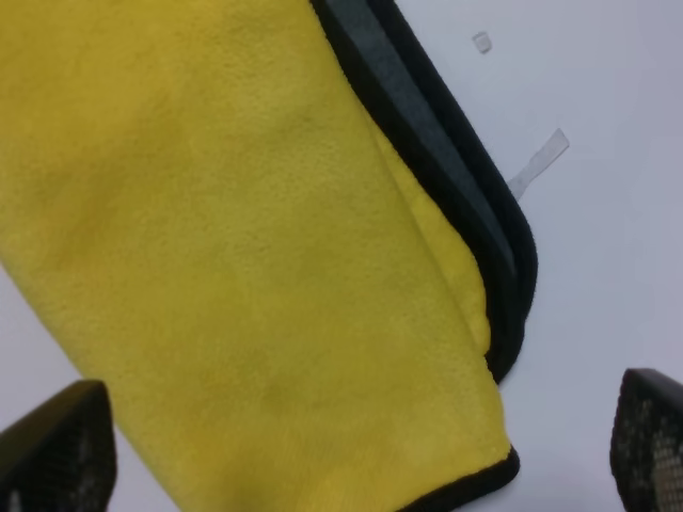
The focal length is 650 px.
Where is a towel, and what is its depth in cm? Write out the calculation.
Pixel: (211, 237)
Endpoints: (59, 341), (392, 172)
Span in the image = √((392 − 59)² + (341 − 172)²) = 373 px
Real span ≈ 11.5 cm
Depth = focal length × real span ÷ span in the image = 650 × 11.5 ÷ 373 = 20.0 cm
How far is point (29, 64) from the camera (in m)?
0.197
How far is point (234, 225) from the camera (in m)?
0.204
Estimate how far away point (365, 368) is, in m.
0.212
